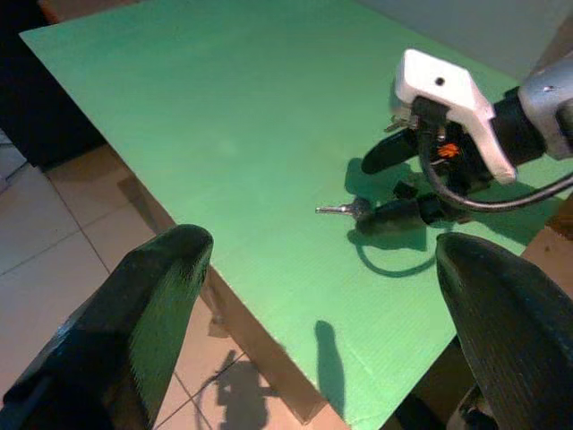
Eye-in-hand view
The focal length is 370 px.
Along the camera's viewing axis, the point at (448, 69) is 22.7 cm out.
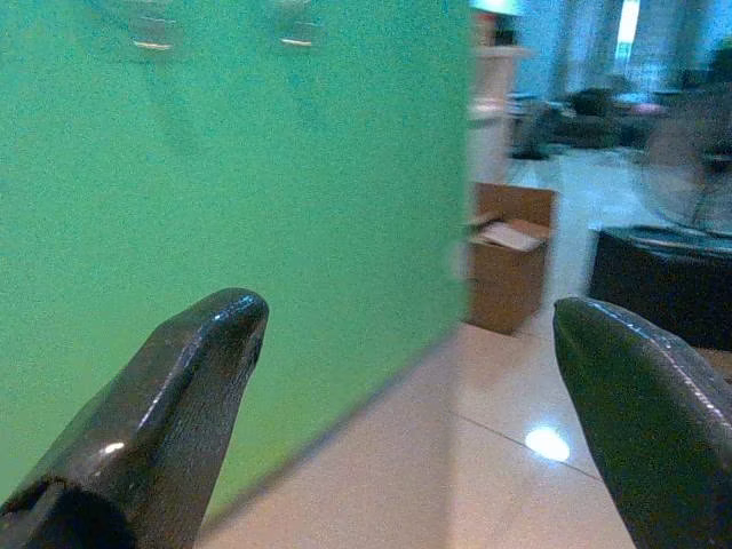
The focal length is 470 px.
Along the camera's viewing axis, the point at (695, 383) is 6.6 cm out.
